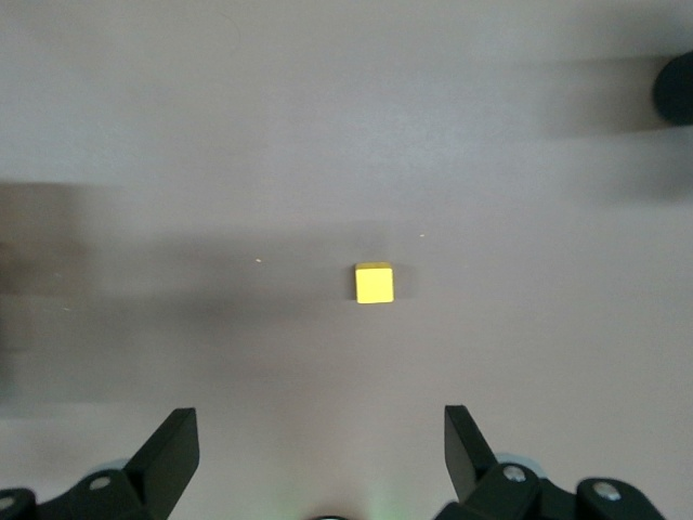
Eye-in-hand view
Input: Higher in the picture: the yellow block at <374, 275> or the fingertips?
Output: The yellow block at <374, 275> is higher in the picture.
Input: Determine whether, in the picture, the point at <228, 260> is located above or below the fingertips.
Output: The point at <228, 260> appears above the fingertips in the picture.
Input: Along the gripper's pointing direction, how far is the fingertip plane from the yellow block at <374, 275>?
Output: 425 mm in the pointing direction.
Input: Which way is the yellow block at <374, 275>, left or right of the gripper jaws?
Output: Right, judging by the image.
